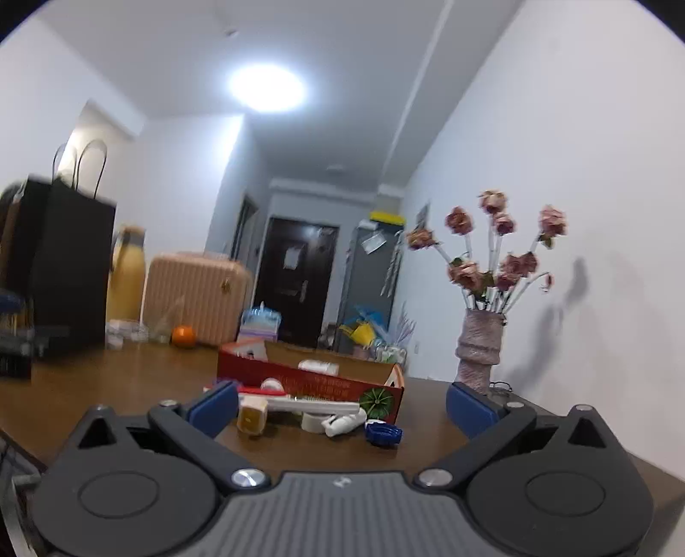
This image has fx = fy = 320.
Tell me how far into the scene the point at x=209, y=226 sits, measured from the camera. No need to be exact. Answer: The depth of the point at x=209, y=226 is 2.9 m.
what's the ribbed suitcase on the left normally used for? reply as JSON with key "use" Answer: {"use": "carrying clothes and belongings when travelling"}
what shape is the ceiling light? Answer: The ceiling light looks round.
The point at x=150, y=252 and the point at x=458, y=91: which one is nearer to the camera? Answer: Looking at the point at x=150, y=252 and the point at x=458, y=91, what sits nearer the lens is the point at x=458, y=91.
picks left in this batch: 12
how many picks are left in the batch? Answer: 12 picks left
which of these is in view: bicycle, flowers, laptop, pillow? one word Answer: Flowers
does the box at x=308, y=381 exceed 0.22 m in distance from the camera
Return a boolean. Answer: True
